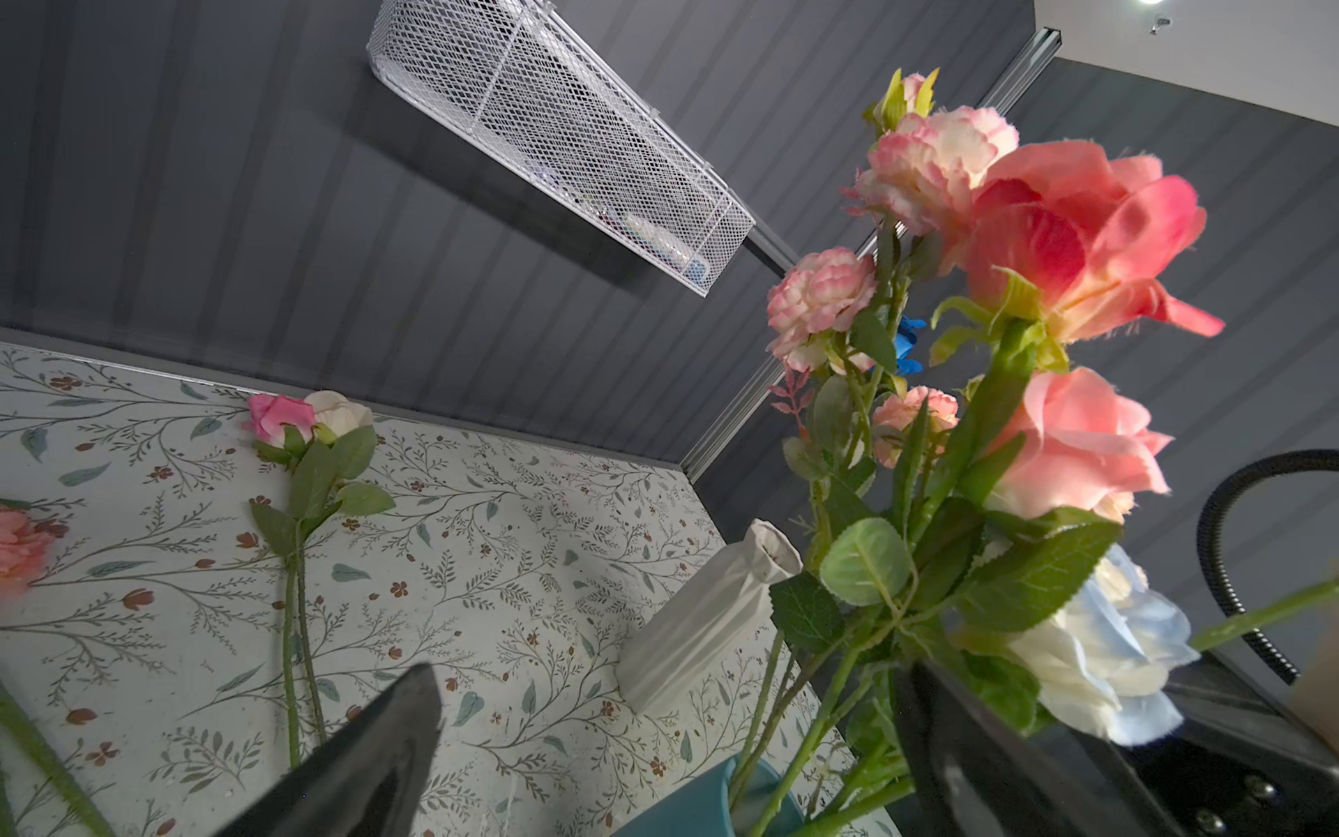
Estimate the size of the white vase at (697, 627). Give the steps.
Real size ≈ 24.7 cm
Edges: (623, 698), (789, 541)
Size in pixels = √((789 - 623)² + (698 - 541)²) = 228 px
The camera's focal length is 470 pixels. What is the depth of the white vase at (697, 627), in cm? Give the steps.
Depth = focal length · real size / size in pixels = 470 · 24.7 / 228 = 50.9 cm
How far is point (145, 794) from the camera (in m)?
0.276
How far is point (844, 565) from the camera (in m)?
0.179
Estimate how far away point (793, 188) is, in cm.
72.5
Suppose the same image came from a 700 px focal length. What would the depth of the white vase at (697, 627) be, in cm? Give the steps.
Depth = focal length · real size / size in pixels = 700 · 24.7 / 228 = 75.8 cm
